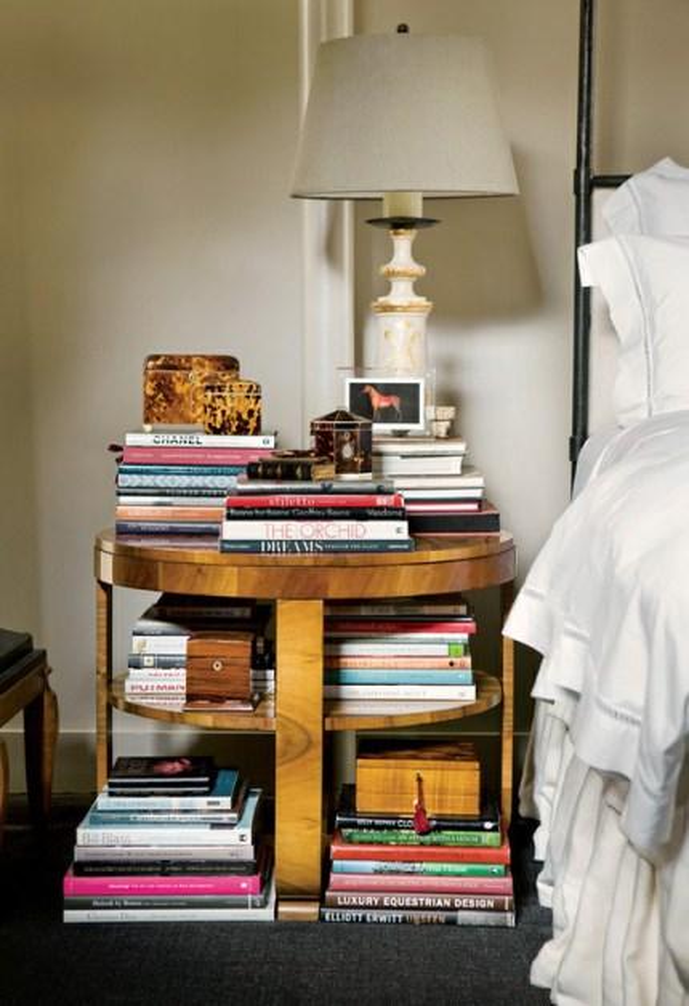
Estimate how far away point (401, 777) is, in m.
2.266
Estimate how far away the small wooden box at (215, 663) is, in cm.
222.3
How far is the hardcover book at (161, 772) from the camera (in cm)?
226.6
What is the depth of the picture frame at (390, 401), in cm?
240.0
